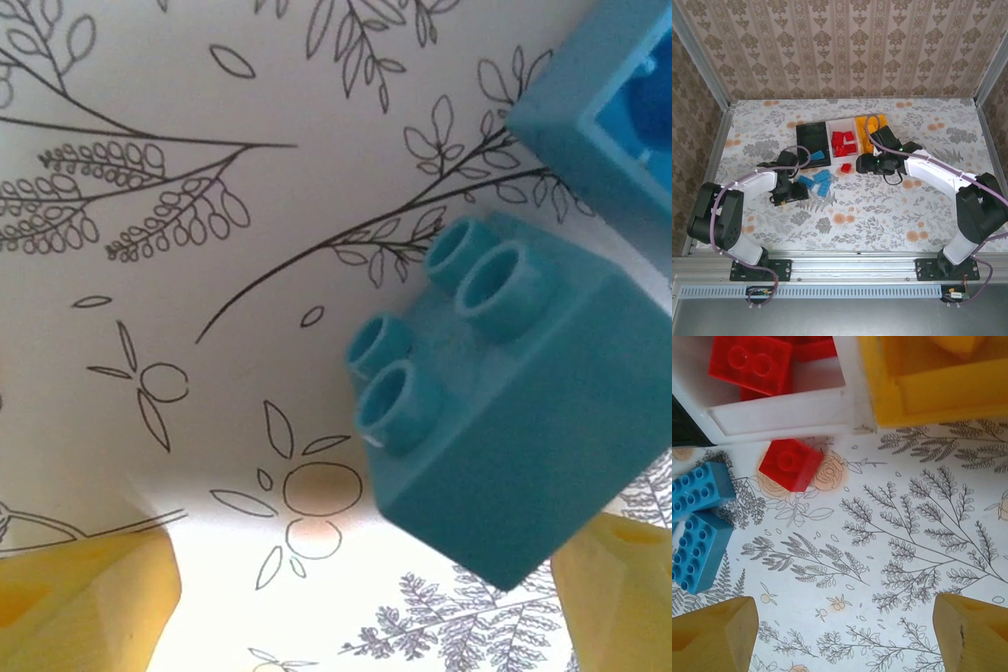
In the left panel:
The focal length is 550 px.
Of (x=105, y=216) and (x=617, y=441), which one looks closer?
(x=617, y=441)

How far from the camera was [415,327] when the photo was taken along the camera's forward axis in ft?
0.235

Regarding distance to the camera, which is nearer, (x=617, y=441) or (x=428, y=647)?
(x=617, y=441)

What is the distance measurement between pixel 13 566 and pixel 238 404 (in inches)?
1.44

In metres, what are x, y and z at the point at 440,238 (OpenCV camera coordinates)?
(0.014, -0.013, 0.071)

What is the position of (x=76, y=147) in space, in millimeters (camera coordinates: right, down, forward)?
(-32, -23, 68)

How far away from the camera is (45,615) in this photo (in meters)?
0.062

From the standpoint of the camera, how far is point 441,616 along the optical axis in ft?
0.331

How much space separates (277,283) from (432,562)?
0.057 metres

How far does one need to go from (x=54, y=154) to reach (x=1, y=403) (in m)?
0.037

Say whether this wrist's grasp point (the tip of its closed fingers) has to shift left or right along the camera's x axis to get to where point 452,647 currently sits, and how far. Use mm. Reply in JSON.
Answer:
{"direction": "right", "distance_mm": 19}

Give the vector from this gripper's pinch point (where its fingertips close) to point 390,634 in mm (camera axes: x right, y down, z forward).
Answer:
(6, 22, 8)

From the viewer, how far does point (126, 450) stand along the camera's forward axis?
0.274ft

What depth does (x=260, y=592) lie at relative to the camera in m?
0.096

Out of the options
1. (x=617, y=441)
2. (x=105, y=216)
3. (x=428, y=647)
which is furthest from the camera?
(x=428, y=647)

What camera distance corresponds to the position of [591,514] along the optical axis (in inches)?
2.12

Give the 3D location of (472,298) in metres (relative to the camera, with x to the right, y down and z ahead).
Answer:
(0.014, -0.004, 0.055)

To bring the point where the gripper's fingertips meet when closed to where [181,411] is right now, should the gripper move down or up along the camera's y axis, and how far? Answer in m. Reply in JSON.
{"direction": "up", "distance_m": 0.023}

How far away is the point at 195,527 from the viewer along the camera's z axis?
9.0cm

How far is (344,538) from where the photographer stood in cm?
9.3

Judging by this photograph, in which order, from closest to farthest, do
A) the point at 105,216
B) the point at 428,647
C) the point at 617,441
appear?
the point at 617,441
the point at 105,216
the point at 428,647

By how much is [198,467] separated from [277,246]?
3.7 centimetres

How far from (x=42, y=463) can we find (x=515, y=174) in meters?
0.081

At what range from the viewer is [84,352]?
78 mm

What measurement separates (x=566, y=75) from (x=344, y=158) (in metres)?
0.028

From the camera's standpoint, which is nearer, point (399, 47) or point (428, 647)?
point (399, 47)

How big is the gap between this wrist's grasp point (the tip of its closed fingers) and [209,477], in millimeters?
28
